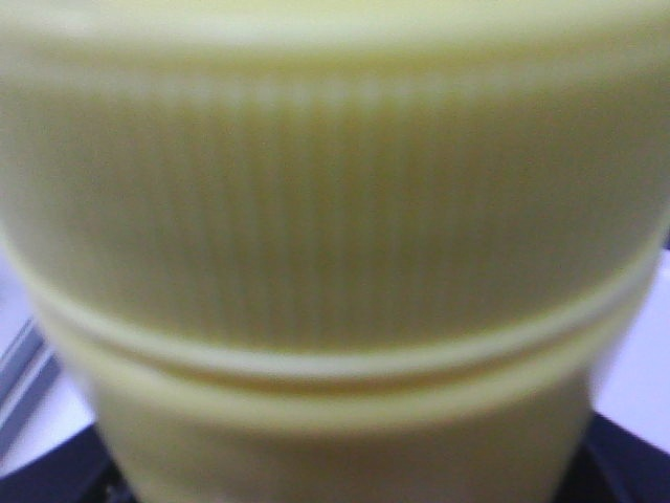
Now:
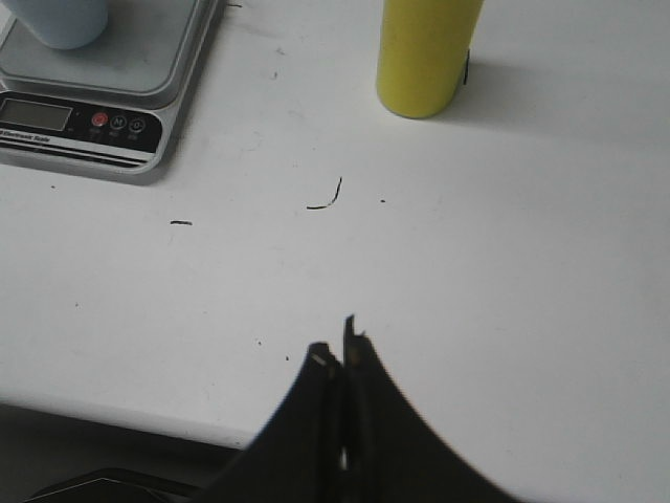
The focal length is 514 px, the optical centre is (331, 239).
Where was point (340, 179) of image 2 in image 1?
out of view
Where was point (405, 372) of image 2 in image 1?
out of view
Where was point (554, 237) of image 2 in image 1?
out of view
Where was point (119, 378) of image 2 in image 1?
out of view
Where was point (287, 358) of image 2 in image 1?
out of view
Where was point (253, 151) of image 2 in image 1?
out of view
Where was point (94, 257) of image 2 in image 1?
out of view
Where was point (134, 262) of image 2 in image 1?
out of view
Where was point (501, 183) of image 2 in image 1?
out of view
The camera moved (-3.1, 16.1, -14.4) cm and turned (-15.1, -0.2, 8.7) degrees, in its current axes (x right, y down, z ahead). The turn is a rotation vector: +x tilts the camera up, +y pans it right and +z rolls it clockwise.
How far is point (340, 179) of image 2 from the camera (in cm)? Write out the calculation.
In image 1: out of view, so can't triangulate
Depth by eye ≈ 39.0 cm
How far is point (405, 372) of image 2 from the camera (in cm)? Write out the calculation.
In image 1: out of view, so can't triangulate
Depth by eye ≈ 33.3 cm
